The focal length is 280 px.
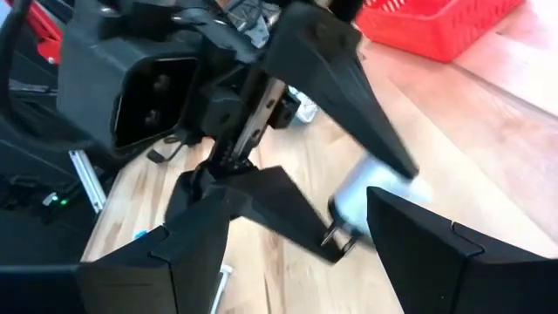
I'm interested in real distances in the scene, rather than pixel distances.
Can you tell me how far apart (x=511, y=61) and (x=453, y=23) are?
2.04 inches

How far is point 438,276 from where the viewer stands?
6.6 centimetres

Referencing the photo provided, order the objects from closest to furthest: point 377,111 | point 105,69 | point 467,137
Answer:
point 105,69 < point 377,111 < point 467,137

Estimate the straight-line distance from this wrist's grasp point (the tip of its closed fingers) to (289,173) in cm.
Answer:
18.2

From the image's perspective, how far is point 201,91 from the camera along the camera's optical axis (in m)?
0.14

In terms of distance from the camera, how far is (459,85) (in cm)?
23.1

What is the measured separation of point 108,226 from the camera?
19.16 inches

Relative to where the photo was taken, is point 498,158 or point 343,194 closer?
point 343,194

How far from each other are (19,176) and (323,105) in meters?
0.80

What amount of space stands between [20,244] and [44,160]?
7.61 inches

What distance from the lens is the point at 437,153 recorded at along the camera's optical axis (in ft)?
0.68

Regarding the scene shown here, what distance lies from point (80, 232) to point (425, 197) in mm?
832

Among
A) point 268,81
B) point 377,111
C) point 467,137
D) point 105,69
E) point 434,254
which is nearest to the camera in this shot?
point 434,254

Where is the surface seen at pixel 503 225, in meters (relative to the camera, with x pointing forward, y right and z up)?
(0.157, 0.127, -0.040)

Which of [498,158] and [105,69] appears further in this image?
[498,158]

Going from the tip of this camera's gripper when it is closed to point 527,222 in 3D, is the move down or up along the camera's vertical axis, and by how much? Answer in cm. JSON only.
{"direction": "down", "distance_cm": 1.8}

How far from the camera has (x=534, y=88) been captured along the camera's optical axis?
0.633ft

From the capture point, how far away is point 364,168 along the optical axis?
119mm

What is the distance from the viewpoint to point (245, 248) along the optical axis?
0.27m

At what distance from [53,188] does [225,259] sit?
2.100 feet

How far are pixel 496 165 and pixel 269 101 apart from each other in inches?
5.87

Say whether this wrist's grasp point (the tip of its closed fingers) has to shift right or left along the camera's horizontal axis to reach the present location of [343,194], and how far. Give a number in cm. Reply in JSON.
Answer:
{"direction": "right", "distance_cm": 1.8}

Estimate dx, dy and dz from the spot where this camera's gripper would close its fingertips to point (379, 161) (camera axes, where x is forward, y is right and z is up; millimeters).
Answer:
(6, 31, 16)

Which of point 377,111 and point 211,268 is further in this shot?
point 377,111

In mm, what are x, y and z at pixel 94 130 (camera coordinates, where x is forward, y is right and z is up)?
(112, -73, 10)

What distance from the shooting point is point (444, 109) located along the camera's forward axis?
226 millimetres

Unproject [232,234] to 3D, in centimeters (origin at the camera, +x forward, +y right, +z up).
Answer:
(28.7, -4.5, -8.0)
